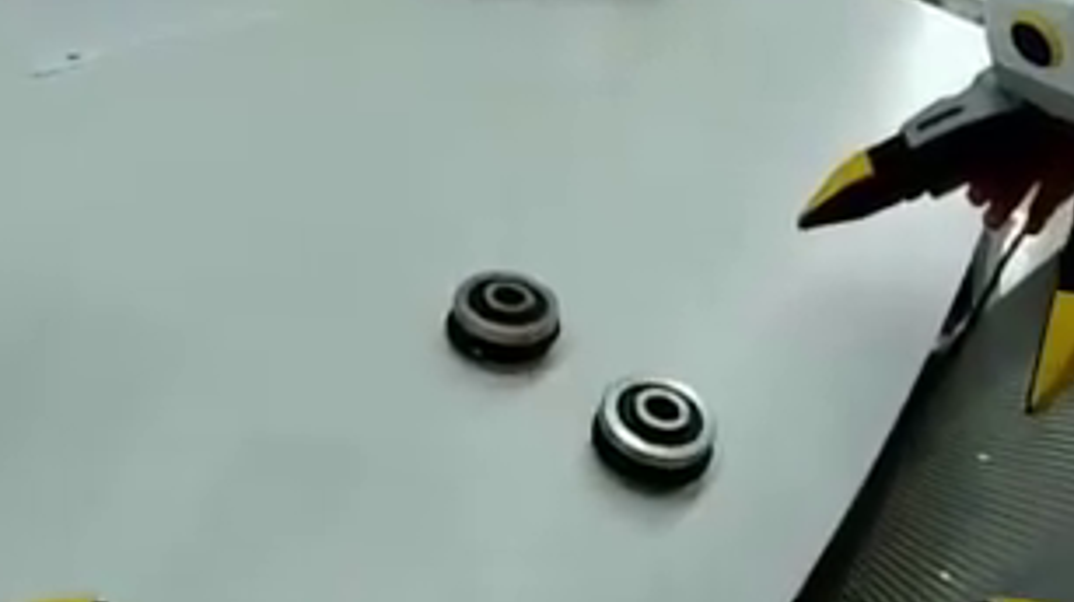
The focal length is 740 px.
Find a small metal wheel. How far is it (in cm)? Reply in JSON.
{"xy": [648, 428], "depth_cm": 24.9}
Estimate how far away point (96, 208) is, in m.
0.320
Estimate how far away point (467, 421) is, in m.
0.260
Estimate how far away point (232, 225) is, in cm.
33.0
